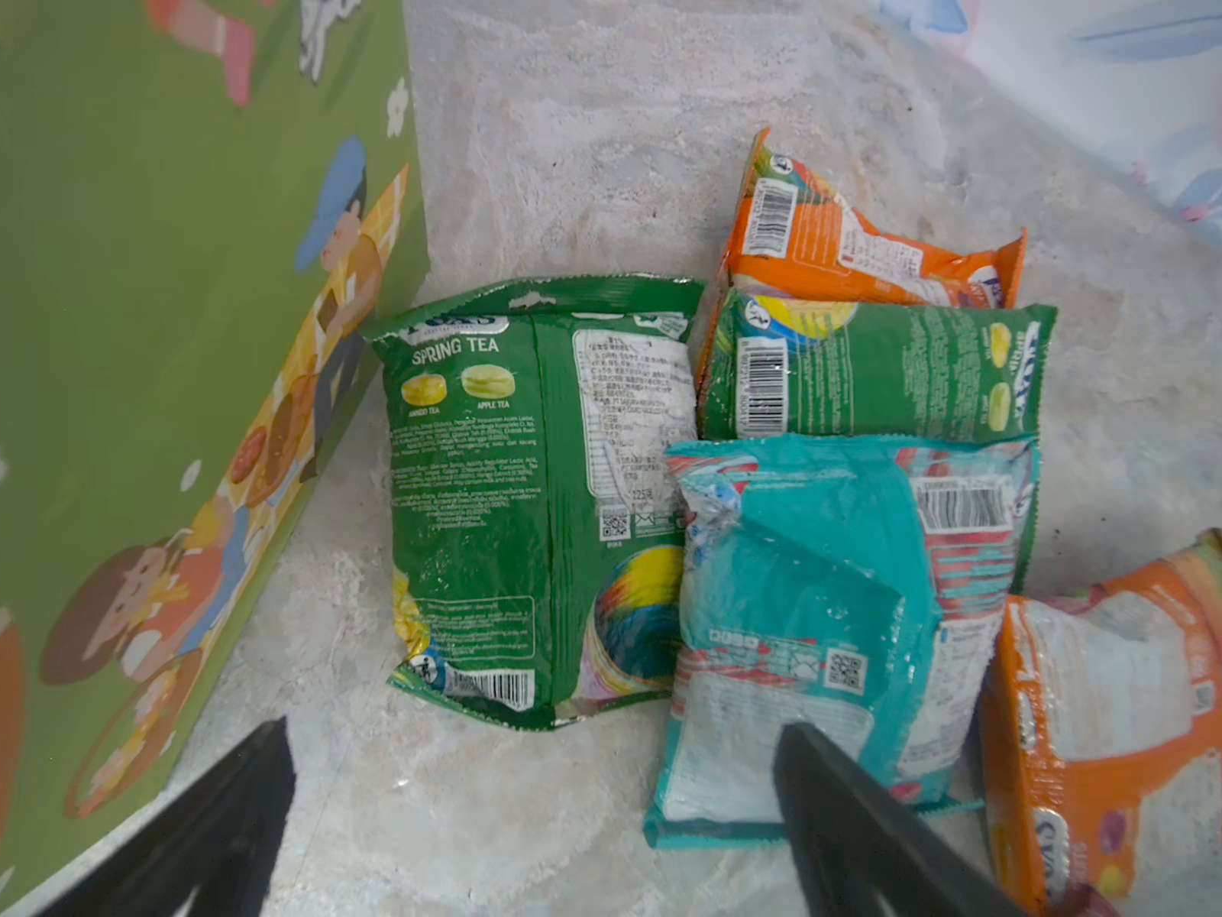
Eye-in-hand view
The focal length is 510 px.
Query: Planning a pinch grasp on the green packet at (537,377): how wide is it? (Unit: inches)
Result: about 4.1 in
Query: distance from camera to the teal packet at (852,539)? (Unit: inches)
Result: about 6.6 in
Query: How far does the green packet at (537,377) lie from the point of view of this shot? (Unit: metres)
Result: about 0.180 m
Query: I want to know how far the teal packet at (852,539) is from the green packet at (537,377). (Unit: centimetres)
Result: about 11.6 cm
